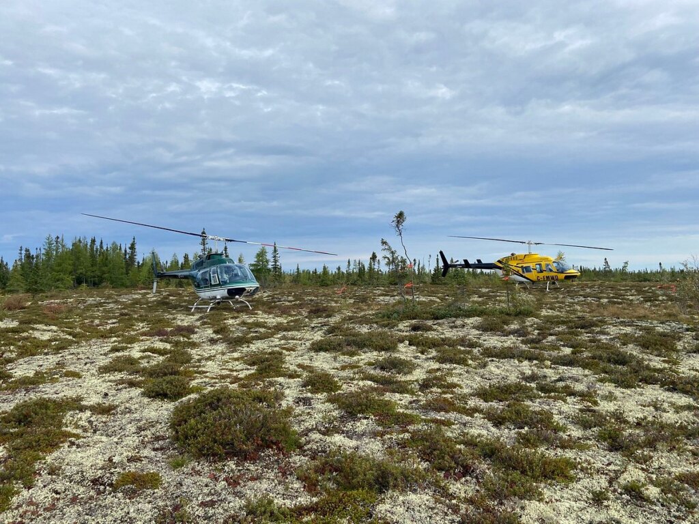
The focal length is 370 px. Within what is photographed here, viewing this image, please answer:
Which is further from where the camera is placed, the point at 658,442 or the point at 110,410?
the point at 110,410

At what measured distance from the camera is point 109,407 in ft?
30.5

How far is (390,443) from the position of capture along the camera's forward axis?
7.38m

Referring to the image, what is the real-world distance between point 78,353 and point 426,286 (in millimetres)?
41111

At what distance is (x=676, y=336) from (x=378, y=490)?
16199 millimetres

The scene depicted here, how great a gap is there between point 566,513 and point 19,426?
10.9 m

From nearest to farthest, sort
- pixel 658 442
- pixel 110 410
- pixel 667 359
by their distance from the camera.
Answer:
pixel 658 442, pixel 110 410, pixel 667 359

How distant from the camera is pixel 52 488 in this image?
239 inches

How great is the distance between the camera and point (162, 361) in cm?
1388

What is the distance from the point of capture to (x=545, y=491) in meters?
5.85

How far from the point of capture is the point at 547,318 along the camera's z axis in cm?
2100

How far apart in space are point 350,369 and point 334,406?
3548 mm

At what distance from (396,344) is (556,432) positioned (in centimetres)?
853

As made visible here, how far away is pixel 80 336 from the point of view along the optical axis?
18594 mm

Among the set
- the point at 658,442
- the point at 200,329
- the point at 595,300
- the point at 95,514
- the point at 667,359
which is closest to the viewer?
the point at 95,514

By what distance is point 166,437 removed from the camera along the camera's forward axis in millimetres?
7734

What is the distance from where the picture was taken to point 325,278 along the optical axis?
232ft

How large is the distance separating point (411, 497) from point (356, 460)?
118 centimetres

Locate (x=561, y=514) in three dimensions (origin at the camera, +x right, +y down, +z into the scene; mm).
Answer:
(3095, 3683, 5336)

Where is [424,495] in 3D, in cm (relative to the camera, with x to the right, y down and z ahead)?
(120, 371, 579)

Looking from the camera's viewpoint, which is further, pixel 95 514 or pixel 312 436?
pixel 312 436

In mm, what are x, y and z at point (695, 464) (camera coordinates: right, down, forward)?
(6160, 3606, 6512)
